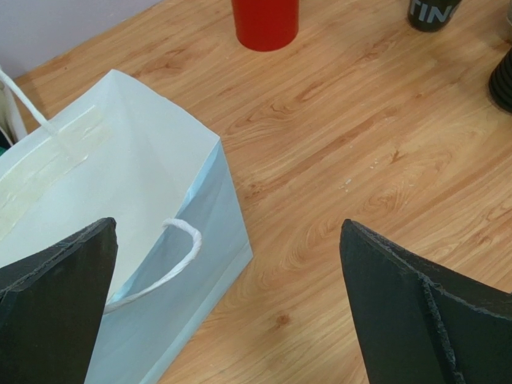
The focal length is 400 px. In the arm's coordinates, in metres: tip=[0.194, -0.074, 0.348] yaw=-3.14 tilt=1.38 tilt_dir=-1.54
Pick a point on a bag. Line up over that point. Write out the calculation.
Bag: pixel (108, 169)
Where the gripper would land: (271, 343)
Offset right in the image ≈ -0.134 m
Offset up in the image ≈ 0.126 m
Image right, in the arm's axes = (cos(yaw), sin(yaw)) = (cos(-3.14), sin(-3.14)) = (-1.000, -0.002)
Image up, in the arm's axes = (-sin(yaw), cos(yaw)) = (0.002, -1.000)
Move = offset right × image right + offset up × image up = -0.134 × (-1.000, -0.002) + 0.126 × (0.002, -1.000) = (0.134, -0.126) m
Target = tip + move = (0.194, -0.074) + (0.134, -0.126) = (0.328, -0.200) m
Length of the move = √(0.134² + (-0.126)²) = 0.184 m
Lined up already (within 0.02 m)? 0.184 ≥ 0.02, so no
